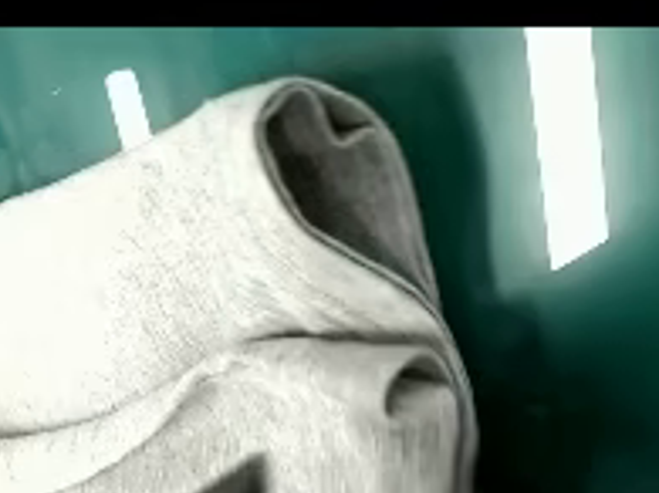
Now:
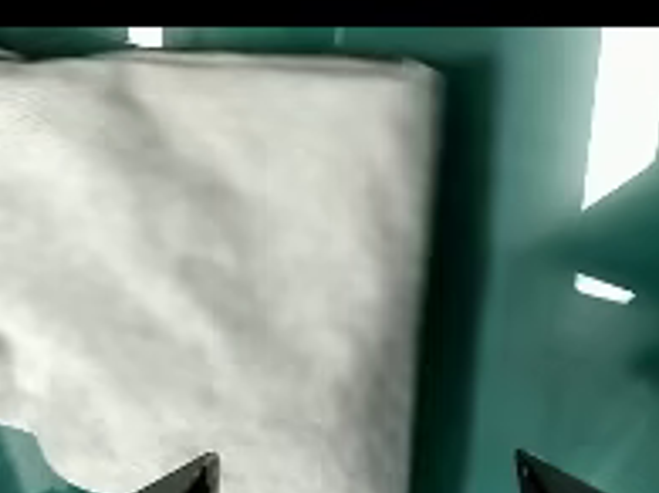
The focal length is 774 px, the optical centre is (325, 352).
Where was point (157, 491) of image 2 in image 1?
on the gripper
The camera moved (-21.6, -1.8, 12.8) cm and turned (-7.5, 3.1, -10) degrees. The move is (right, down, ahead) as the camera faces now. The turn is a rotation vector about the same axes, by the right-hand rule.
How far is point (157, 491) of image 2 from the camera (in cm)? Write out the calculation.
Same point in image 1: it moves with the camera, so can't triangulate
Depth by eye ≈ 14.4 cm
